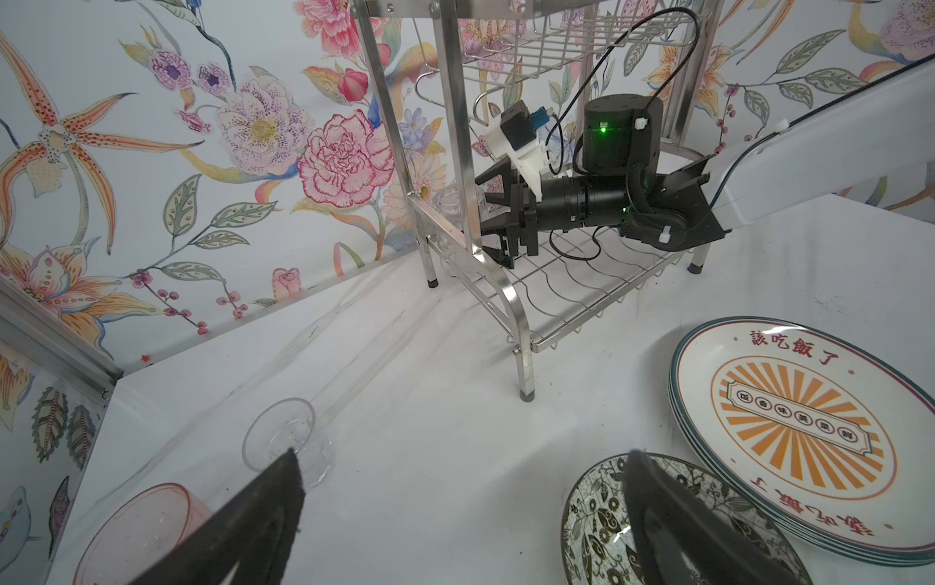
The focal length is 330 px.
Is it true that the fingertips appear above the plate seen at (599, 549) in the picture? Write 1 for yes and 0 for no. 1.
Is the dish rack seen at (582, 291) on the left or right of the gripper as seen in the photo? Right.
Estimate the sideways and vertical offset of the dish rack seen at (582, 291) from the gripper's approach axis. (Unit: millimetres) 177 millimetres to the right, then 132 millimetres down.
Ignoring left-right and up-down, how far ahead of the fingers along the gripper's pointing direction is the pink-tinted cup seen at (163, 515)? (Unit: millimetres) About 103 millimetres.
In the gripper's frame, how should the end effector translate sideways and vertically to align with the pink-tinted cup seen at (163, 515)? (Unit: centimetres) 24.3 centimetres to the left, then 19.1 centimetres down.
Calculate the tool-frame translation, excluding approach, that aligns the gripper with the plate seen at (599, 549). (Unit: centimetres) 9.4 centimetres to the right, then 16.0 centimetres down.
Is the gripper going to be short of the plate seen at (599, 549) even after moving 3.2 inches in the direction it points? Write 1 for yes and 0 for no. 0
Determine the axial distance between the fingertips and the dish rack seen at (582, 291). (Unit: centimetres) About 35.3 centimetres.
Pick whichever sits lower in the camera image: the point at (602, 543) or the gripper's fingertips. The point at (602, 543).
